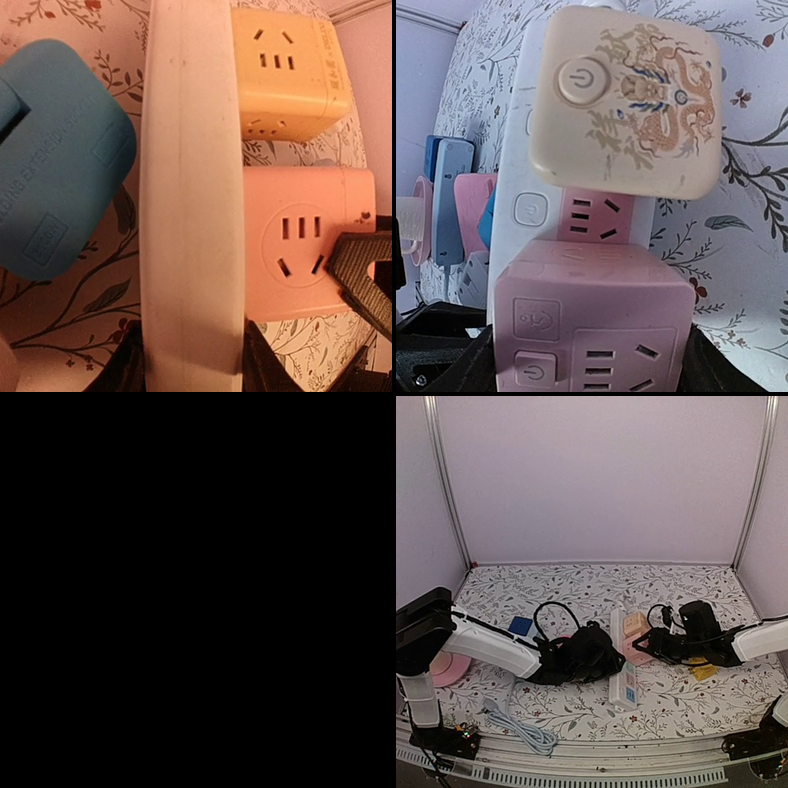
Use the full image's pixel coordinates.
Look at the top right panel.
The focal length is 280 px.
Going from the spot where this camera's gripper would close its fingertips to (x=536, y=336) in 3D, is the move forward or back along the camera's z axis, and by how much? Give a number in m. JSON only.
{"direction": "back", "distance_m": 0.023}

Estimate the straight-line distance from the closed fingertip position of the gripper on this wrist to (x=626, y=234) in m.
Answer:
0.050

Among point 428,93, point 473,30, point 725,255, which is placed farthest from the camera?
point 428,93

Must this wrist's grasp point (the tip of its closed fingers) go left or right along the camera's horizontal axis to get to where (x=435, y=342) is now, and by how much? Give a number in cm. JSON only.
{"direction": "left", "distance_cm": 8.2}

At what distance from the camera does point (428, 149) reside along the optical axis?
34.1cm

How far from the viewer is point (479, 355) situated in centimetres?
6.9

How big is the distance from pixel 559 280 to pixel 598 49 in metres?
0.063

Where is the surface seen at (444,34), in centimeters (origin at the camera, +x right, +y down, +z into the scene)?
(-41.9, -46.5, 62.7)

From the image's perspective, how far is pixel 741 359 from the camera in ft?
0.352

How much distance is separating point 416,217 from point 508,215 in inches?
20.31

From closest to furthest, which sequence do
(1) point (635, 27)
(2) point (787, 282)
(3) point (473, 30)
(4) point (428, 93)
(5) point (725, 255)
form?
1. (1) point (635, 27)
2. (2) point (787, 282)
3. (5) point (725, 255)
4. (3) point (473, 30)
5. (4) point (428, 93)

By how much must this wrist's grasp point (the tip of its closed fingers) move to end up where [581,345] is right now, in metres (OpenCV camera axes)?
(-0.002, -0.010, -0.022)

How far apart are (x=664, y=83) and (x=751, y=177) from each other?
0.256 feet

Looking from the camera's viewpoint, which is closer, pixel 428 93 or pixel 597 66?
pixel 597 66

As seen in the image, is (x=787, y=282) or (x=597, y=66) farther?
(x=787, y=282)

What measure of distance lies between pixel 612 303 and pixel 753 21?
158 millimetres

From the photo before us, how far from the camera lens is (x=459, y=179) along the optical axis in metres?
0.250

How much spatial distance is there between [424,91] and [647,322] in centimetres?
78.4

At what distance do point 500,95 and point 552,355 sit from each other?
324 millimetres

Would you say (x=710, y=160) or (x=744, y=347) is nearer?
(x=710, y=160)

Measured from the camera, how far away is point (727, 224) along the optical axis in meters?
0.125

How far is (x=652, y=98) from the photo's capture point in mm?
69

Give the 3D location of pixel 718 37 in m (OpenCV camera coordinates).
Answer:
(0.074, -0.091, 0.132)

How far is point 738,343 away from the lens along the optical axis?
0.363 feet

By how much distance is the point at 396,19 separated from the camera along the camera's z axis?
522 millimetres

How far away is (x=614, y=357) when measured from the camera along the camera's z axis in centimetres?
7.2

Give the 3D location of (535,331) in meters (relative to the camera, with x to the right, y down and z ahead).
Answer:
(-0.016, 0.038, 0.070)
